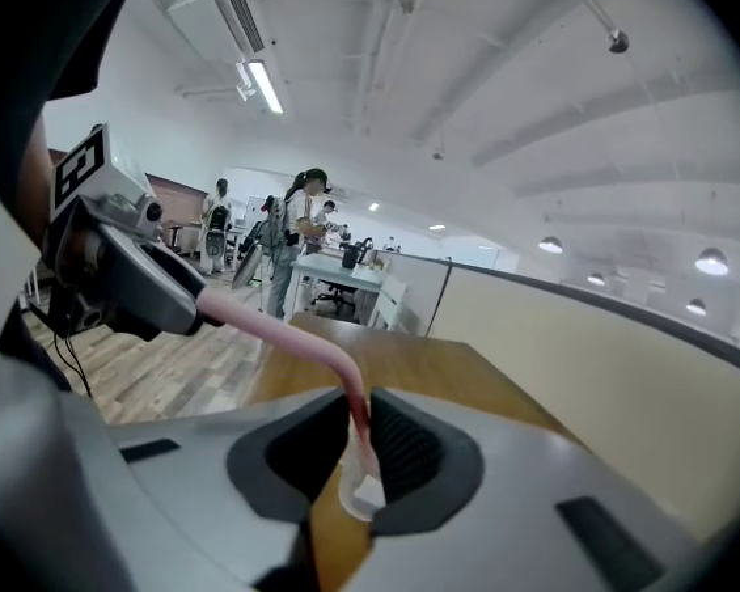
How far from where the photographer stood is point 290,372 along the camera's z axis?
299 mm

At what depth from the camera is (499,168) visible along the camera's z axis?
10.611ft

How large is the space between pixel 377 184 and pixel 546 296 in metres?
4.09

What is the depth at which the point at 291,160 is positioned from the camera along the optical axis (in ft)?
11.24

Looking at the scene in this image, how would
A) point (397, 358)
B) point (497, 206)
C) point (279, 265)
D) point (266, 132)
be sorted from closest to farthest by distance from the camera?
point (397, 358) < point (279, 265) < point (266, 132) < point (497, 206)

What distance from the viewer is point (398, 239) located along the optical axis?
196.17 inches

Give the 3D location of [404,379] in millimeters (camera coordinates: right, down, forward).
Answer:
(67, 164, 373)

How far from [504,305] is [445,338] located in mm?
307

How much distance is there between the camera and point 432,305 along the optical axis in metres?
0.97

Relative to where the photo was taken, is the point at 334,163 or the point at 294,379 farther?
the point at 334,163

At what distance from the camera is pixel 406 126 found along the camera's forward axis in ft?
9.90

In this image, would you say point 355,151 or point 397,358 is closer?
point 397,358

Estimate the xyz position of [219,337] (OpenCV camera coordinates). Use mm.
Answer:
(-1403, 399, 1559)

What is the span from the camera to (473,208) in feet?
12.83

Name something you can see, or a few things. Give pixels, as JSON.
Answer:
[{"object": "pink straw", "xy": [283, 328]}]

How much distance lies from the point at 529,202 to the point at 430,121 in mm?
3090

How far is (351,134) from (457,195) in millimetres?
2594

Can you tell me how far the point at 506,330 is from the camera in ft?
1.74
